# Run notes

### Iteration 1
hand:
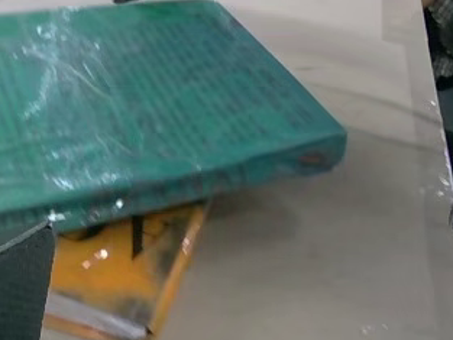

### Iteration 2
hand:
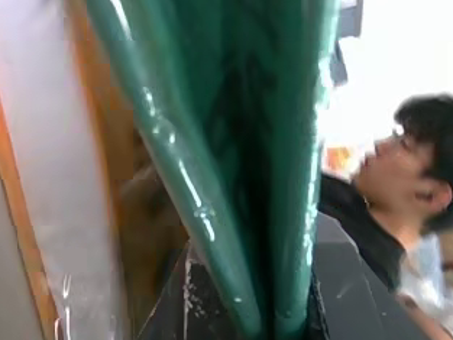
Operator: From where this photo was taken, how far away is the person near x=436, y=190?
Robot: 39.5 inches
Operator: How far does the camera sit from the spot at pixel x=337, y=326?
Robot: 2.5 inches
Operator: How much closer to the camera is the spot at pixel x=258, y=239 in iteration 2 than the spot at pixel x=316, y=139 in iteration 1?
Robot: 8.7 inches
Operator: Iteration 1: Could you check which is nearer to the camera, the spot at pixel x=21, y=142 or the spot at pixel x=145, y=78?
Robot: the spot at pixel x=21, y=142
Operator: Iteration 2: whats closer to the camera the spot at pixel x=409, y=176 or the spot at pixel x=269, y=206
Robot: the spot at pixel x=269, y=206
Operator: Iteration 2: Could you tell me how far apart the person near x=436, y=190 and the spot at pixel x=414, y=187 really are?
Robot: 1.4 inches
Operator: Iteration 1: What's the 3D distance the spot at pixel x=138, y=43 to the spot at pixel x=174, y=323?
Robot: 6.9 inches
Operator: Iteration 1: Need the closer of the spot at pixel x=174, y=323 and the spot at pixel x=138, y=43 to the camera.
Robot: the spot at pixel x=174, y=323
